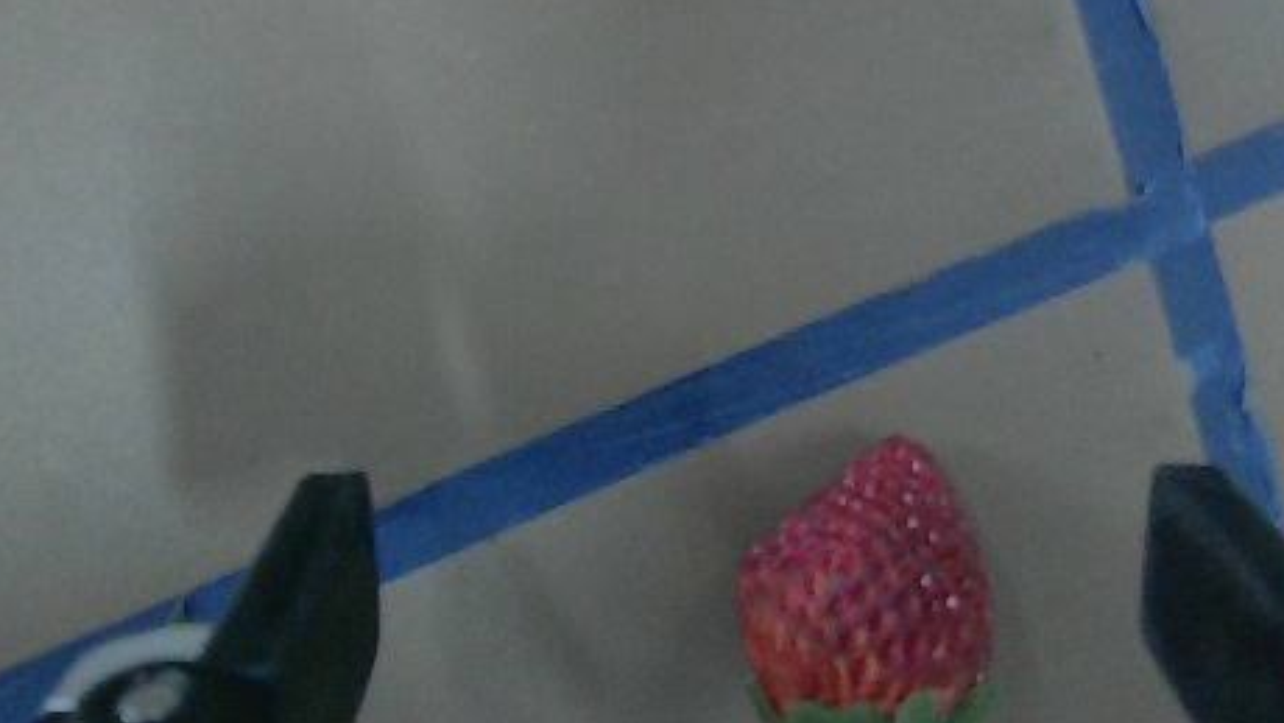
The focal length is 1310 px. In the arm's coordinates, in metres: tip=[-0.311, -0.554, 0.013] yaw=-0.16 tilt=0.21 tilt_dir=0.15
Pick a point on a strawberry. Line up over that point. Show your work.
Strawberry: at (861, 598)
Going straight down, the gripper lands at: (735, 471)
Error right in the picture ≈ 0.009 m
Error up in the picture ≈ -0.007 m
Picture right, in the arm's axes = (cos(yaw), sin(yaw)) = (cos(-0.16), sin(-0.16)) = (0.987, -0.159)
Picture up, in the arm's axes = (-sin(yaw), cos(yaw)) = (0.159, 0.987)
Move = error right × picture right + error up × picture up = 0.009 × (0.987, -0.159) + (-0.007) × (0.159, 0.987) = (0.008, -0.008) m
Goal = tip + move = (-0.311, -0.554) + (0.008, -0.008) = (-0.303, -0.562) m
Distance to move = √(0.008² + (-0.008)²) = 0.011 m
Lined up before moving (within 0.02 m)? 0.011 < 0.02, so yes
